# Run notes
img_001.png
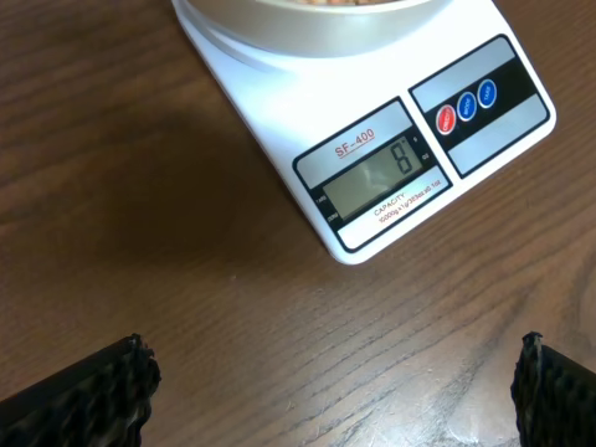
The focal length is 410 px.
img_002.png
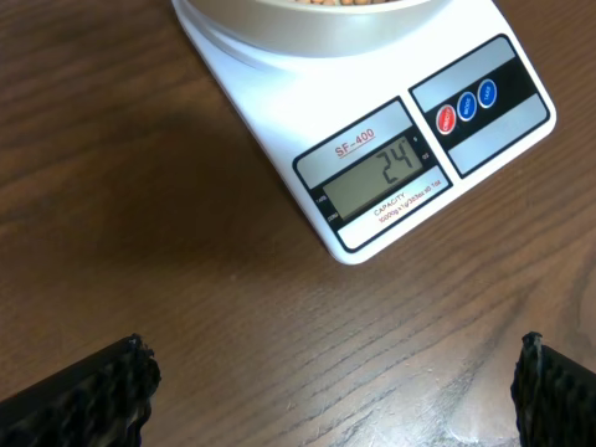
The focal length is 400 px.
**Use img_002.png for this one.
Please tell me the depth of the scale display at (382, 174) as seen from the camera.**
206 millimeters from the camera.

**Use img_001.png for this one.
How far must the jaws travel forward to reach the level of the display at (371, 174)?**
Around 124 millimeters to go.

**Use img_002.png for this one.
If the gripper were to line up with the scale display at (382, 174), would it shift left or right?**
Right, judging by the image.

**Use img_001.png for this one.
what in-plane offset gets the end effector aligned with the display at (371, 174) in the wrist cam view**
17 millimeters right and 5 millimeters up.

